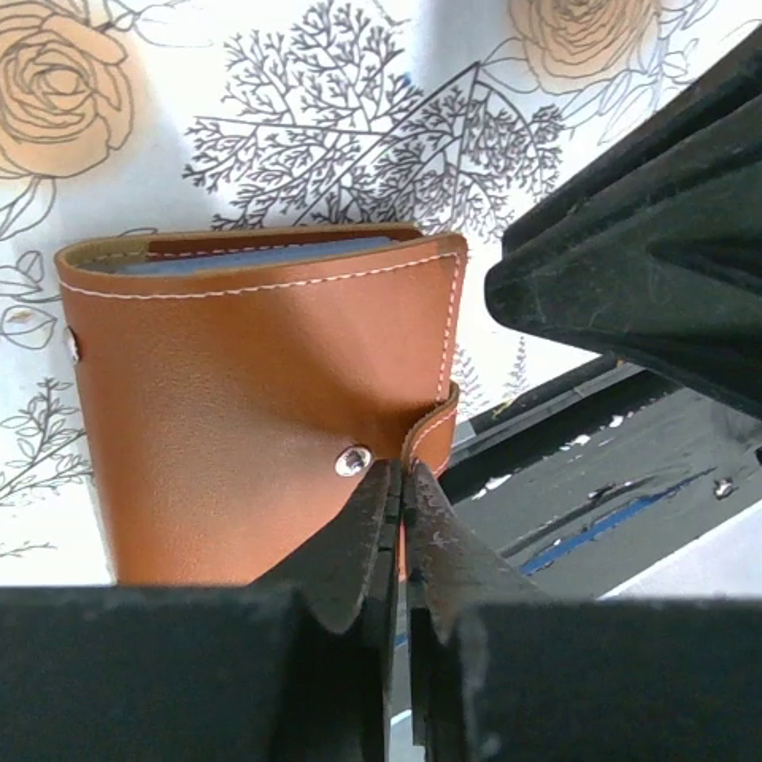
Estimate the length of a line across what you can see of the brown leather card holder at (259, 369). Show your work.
Physical size ≈ 8.1 cm
Edge pixels: (83, 414), (456, 397)
Size in pixels = sqrt((456 - 83)^2 + (414 - 397)^2) = 373 px
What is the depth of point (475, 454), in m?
0.22
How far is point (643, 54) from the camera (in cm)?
15.4
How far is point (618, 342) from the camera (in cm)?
12.0
